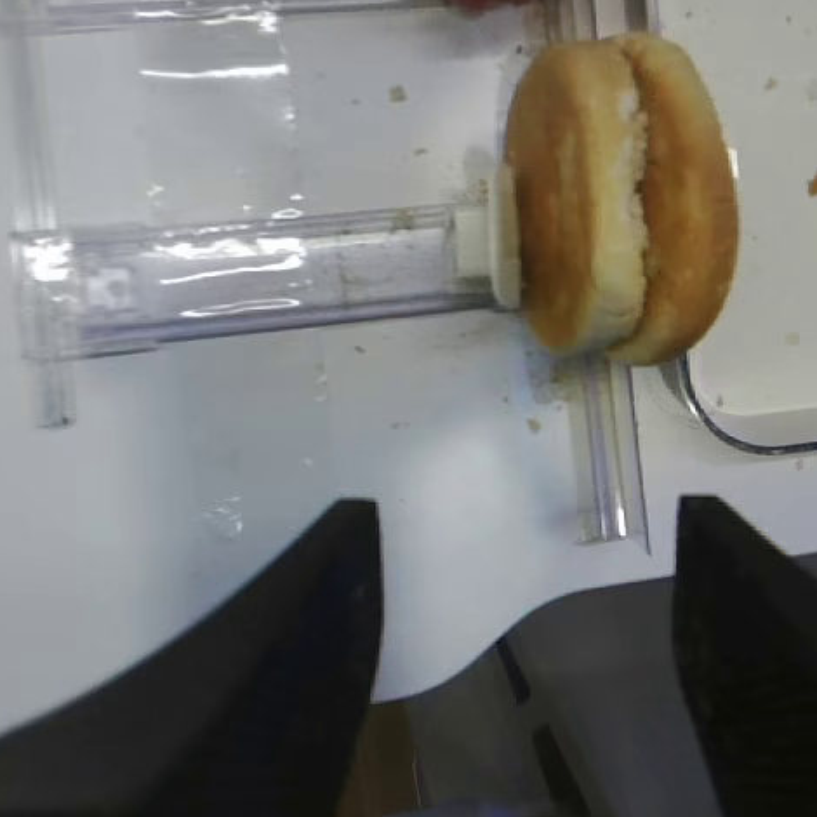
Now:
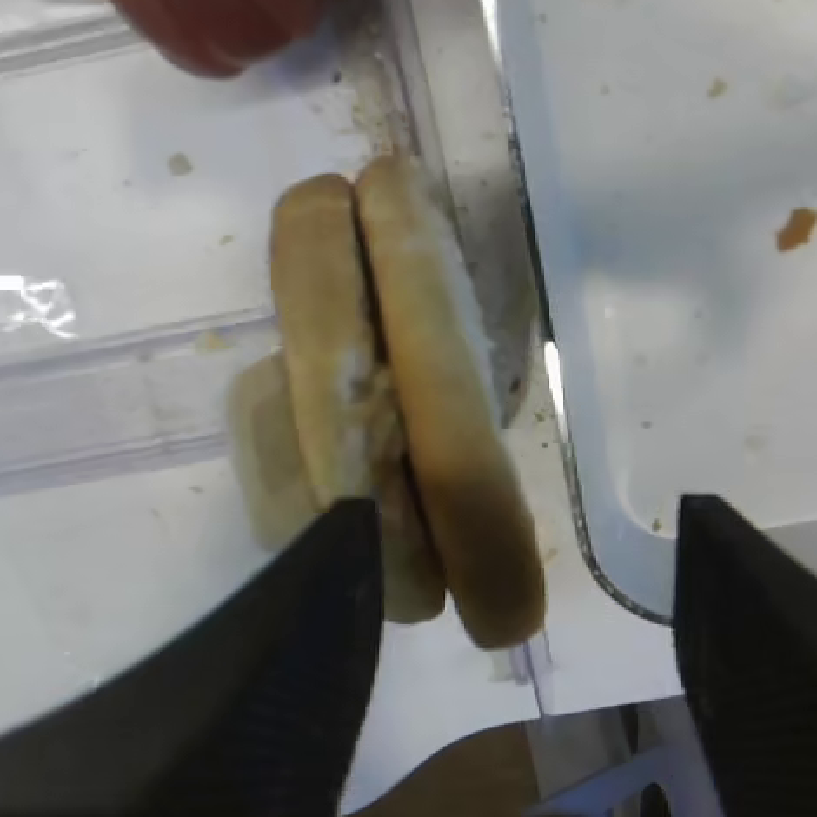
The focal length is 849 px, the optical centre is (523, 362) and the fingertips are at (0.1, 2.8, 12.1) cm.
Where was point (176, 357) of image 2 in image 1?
[371, 231]
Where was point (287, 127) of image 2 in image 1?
[479, 77]
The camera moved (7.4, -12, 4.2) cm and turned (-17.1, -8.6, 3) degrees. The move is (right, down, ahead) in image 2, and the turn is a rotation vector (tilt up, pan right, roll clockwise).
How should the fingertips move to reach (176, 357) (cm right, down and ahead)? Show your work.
In image 1: (371, 231)
Lens distortion: small
With the camera's turn undone = (371, 231) rotated by (17.1, 8.6, -3) degrees = (479, -39)
Shift in y = -39 - 357 = -396 px
Pixels from centre = -39 - 362 = -401 px
Depth = (focal length * move down - pixels from centre * move ahead) / shift = (849 * (-12) - (-401) * 4.2) / (-396) = (-10188 - (-1684.2)) / (-396) = -8503.8 / (-396) = 21.5 cm
Right of the camera = (x - centre x) * depth / focal length = (176 - 523) * 21.5 / 849 = -8.8 cm
Down from the camera = (y - centre y) * depth / focal length = (357 - 362) * 21.5 / 849 = -0.1 cm
From the fingertips = (right, down, depth) - fingertips = (-8.8, -0.1, 21.5) - (0.1, 2.8, 12.1) = (-8.9, -2.9, 9.4) cm
Is that point where the fingertips would close? no
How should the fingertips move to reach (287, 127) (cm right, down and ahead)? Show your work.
In image 1: (479, 77)
Lens distortion: small
With the camera's turn undone = (479, 77) rotated by (17.1, 8.6, -3) degrees = (586, -249)
Shift in y = -249 - 127 = -376 px
Pixels from centre = -249 - 362 = -611 px
Depth = (focal length * move down - pixels from centre * move ahead) / shift = (849 * (-12) - (-611) * 4.2) / (-376) = (-10188 - (-2566.2)) / (-376) = -7621.8 / (-376) = 20.3 cm
Right of the camera = (x - centre x) * depth / focal length = (287 - 523) * 20.3 / 849 = -5.6 cm
Down from the camera = (y - centre y) * depth / focal length = (127 - 362) * 20.3 / 849 = -5.6 cm
From the fingertips = (right, down, depth) - fingertips = (-5.6, -5.6, 20.3) - (0.1, 2.8, 12.1) = (-5.7, -8.4, 8.2) cm
Is that point where the fingertips would close? no
